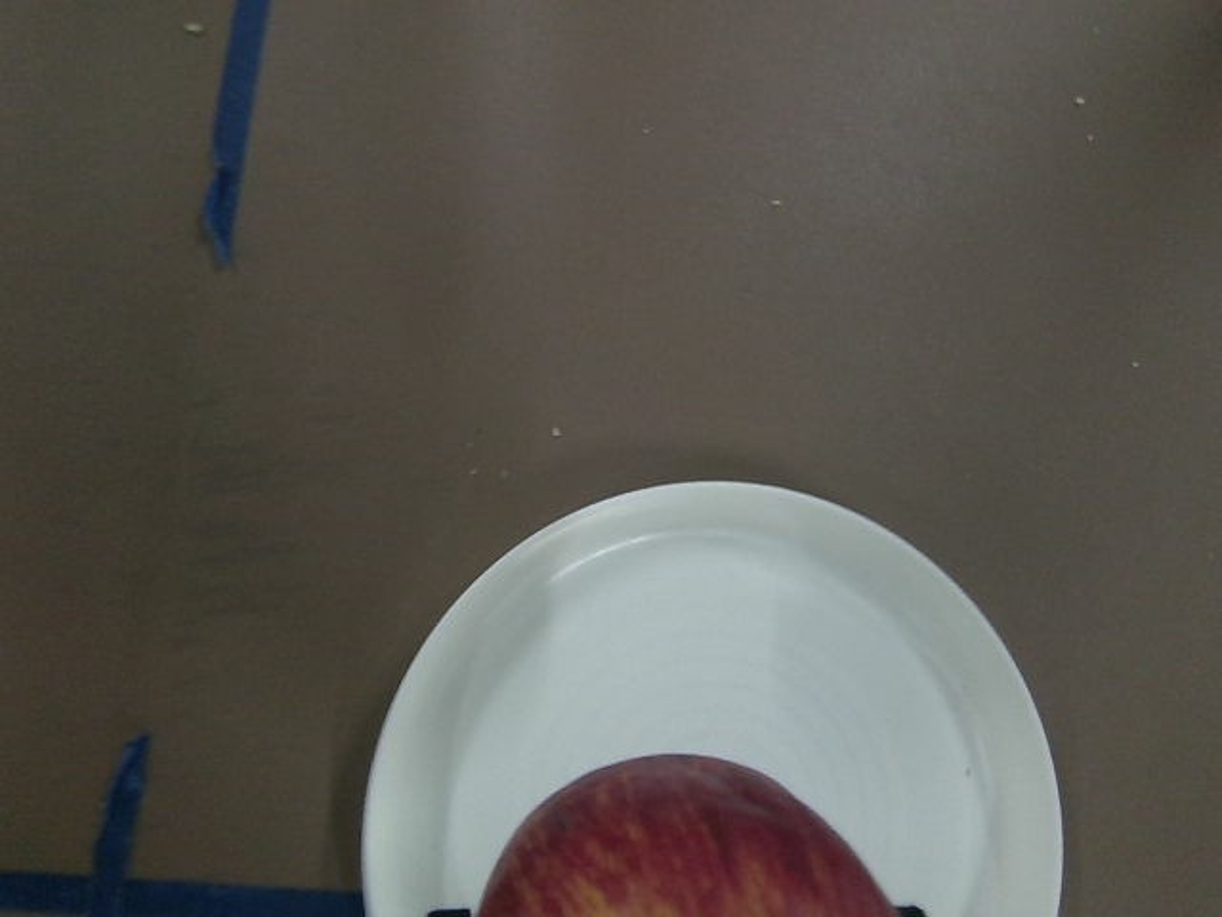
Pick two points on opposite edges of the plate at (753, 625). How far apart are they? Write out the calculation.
True size ~ 17.8 cm
Edges: (394, 699), (1032, 699)
Size in the image = 1032 - 394 = 638 px
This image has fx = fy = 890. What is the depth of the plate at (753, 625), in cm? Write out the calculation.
Depth = focal length * true size / size in the image = 890 * 17.8 / 638 = 24.8 cm
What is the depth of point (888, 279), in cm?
28.1
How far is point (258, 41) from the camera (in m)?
0.27
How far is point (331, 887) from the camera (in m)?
0.23
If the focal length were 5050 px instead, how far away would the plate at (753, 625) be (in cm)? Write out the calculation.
Depth = focal length * true size / size in the image = 5050 * 17.8 / 638 = 140.9 cm
